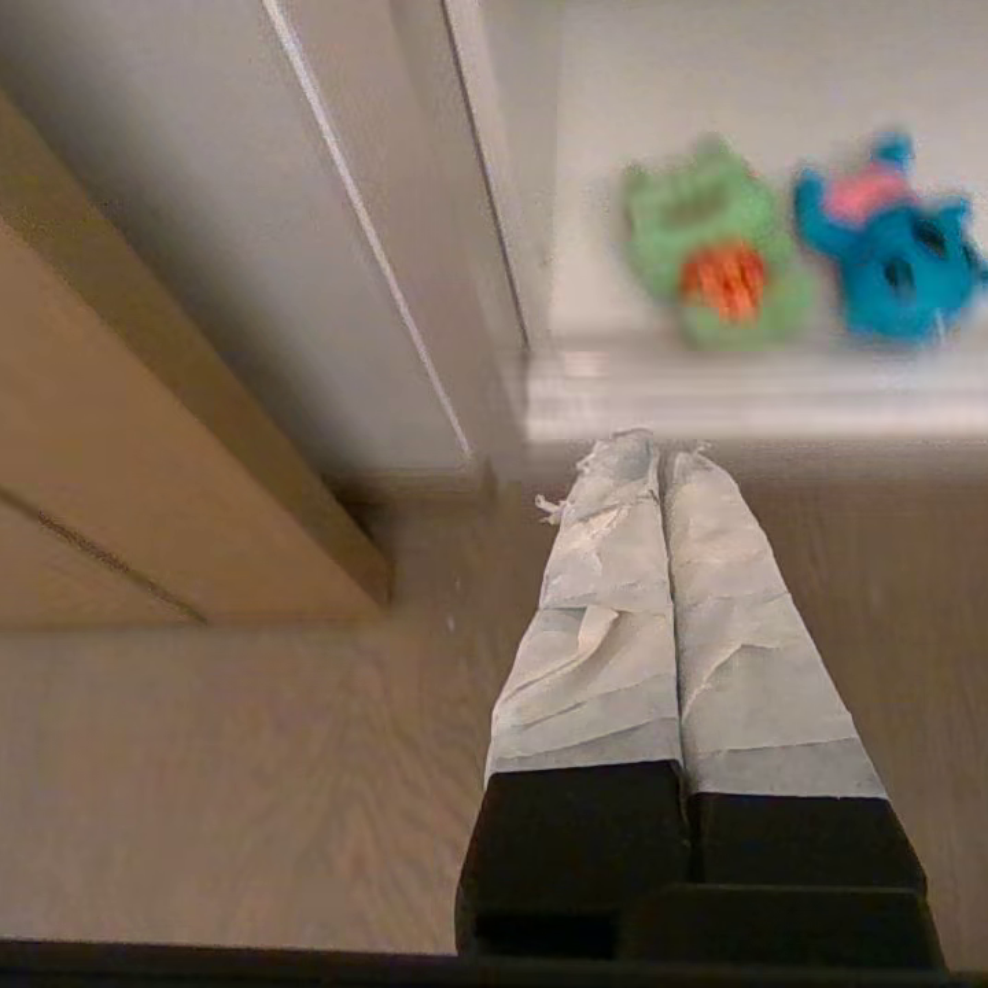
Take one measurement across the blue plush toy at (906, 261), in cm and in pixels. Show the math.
True size ≈ 15.1 cm
Edges: (861, 170), (942, 334)
Apparent size = sqrt((942 - 861)^2 + (334 - 170)^2) = 183 px
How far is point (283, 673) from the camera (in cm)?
75.8
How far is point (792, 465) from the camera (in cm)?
77.9
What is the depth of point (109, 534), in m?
0.556
